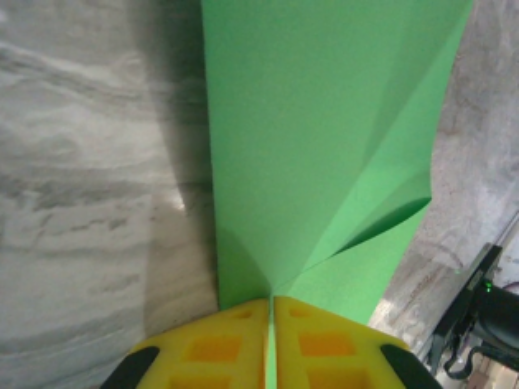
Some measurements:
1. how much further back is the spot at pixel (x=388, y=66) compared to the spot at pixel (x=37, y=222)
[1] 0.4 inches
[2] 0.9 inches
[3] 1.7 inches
3
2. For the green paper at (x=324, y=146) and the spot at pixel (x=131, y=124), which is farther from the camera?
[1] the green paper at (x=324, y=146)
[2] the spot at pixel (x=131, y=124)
1
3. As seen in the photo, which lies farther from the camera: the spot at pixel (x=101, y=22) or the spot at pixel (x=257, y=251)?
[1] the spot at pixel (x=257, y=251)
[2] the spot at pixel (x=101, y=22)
1
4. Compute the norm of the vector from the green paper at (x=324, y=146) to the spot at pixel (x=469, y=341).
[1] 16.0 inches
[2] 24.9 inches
1
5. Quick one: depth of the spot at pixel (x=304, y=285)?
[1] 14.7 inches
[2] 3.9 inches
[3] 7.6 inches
2
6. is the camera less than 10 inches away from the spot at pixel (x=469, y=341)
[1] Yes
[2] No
2
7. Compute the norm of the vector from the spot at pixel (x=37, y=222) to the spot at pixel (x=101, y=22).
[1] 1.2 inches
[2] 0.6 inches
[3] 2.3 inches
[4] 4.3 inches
1
